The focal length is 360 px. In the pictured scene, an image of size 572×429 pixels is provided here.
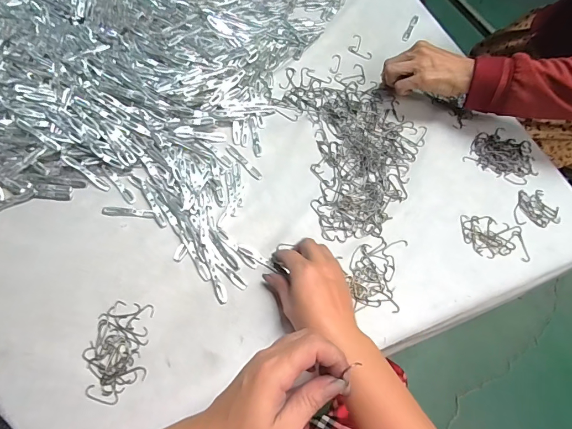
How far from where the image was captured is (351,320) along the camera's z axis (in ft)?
1.180

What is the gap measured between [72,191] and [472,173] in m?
0.544

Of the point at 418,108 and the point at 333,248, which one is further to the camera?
the point at 418,108

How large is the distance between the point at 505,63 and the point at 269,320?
1.489 ft

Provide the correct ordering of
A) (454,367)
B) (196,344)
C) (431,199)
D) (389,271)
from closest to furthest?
(196,344)
(389,271)
(431,199)
(454,367)

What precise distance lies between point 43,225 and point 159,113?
20.6 centimetres

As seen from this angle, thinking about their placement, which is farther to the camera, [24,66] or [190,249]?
[24,66]

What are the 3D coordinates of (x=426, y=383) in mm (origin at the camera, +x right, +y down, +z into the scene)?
(429, 516, 1108)

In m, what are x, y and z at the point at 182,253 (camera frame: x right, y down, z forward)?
(-0.123, 0.047, 0.434)

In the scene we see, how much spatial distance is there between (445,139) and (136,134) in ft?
1.464

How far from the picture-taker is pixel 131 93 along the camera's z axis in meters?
0.511

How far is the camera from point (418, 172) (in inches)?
20.30

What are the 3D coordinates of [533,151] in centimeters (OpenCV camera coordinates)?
(37.3, -9.5, 54.9)

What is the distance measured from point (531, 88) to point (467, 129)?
0.107 m

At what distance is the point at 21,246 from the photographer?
414mm

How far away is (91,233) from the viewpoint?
0.434 m

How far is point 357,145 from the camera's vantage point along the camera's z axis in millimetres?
528

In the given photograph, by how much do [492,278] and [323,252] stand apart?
23.3 centimetres

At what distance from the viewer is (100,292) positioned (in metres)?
0.407

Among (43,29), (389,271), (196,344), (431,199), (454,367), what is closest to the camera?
(196,344)

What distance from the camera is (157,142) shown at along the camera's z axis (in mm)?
494

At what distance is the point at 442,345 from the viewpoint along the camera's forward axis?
111.7 centimetres
